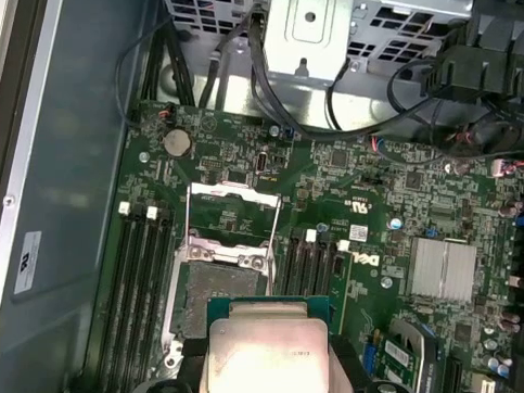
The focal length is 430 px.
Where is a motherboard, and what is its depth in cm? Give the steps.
Pixel: (406, 245)
Edges: (105, 249), (510, 261)
Span in pixels = √((510 − 105)² + (261 − 249)²) = 405 px
Physical span ≈ 30.3 cm
Depth = focal length × physical span ÷ span in pixels = 430 × 30.3 ÷ 405 = 32.2 cm
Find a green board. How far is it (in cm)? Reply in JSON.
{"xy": [341, 191], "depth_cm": 32.5}
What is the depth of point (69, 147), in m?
0.233
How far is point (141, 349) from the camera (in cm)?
31.4
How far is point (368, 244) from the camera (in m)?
0.322
